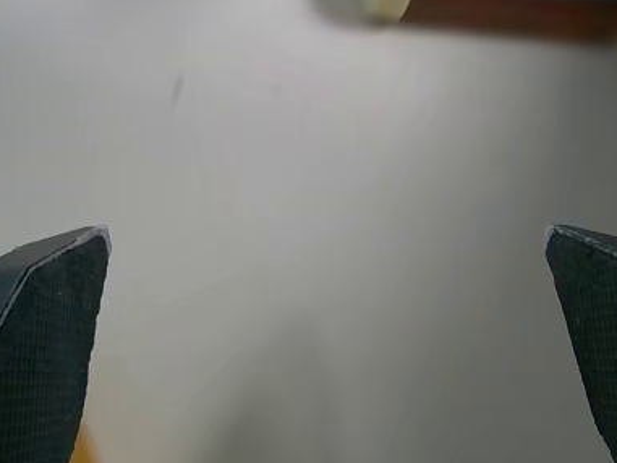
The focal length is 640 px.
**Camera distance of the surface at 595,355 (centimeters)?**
9.2

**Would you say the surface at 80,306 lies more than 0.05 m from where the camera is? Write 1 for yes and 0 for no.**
1

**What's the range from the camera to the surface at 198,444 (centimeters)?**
13.4

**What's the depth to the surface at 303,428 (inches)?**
5.5

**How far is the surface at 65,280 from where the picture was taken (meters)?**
0.084

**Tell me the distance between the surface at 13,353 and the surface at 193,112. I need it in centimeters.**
13.6

